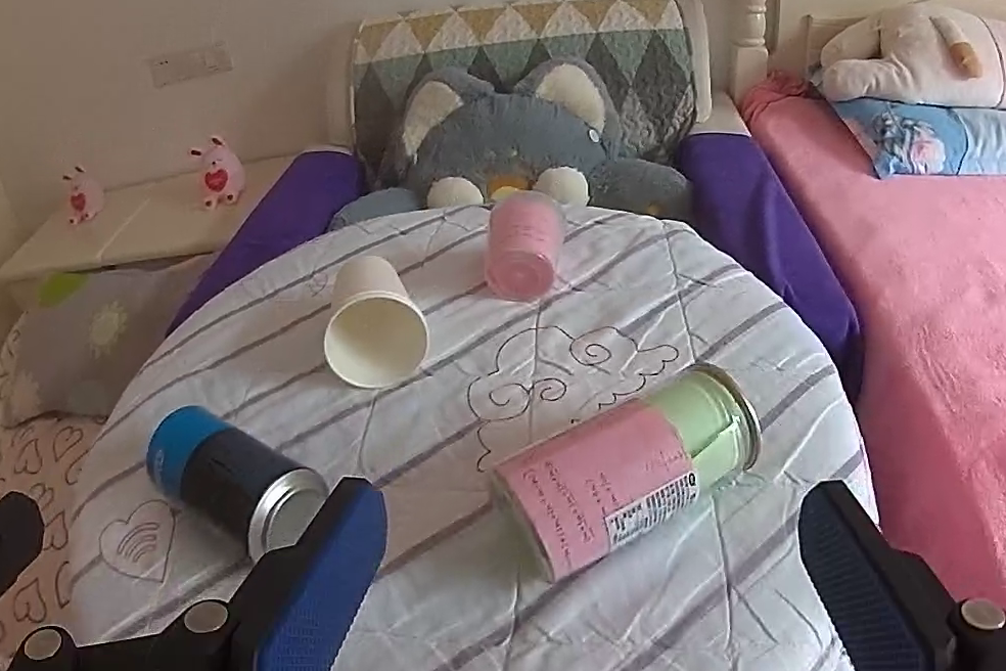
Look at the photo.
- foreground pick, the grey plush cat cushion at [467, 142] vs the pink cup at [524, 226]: The pink cup
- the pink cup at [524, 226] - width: 5.6 centimetres
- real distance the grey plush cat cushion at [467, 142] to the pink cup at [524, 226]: 63.0 centimetres
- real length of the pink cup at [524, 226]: 9.1 centimetres
